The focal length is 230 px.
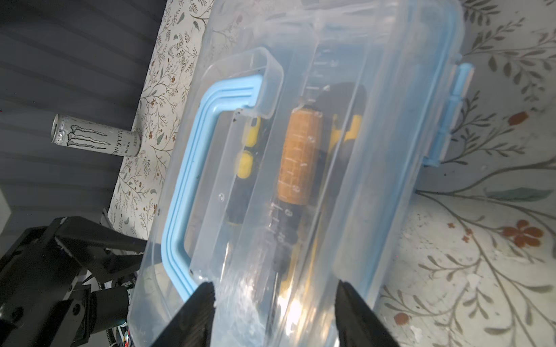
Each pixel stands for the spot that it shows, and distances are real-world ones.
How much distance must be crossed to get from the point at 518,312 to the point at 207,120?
219 mm

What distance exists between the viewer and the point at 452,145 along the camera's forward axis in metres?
0.166

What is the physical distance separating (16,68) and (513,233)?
767 mm

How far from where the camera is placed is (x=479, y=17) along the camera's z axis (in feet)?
0.542

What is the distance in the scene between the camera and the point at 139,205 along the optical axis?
1.606ft

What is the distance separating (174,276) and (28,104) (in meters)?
0.583

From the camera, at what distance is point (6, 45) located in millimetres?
422

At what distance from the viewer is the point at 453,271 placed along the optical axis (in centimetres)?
15.8

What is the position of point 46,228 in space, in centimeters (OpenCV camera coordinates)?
(-18.5, 4.1, 18.0)

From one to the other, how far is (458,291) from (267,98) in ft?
0.563

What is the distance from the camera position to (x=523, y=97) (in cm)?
14.6

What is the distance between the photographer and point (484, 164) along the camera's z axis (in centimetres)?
15.4

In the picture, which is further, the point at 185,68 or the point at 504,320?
the point at 185,68

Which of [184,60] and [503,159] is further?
[184,60]

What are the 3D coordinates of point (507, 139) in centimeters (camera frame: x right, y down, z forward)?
(14.9, -2.1, 14.8)

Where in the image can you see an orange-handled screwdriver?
(299, 157)

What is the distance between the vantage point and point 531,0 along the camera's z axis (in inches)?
5.87

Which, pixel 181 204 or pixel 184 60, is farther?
pixel 184 60
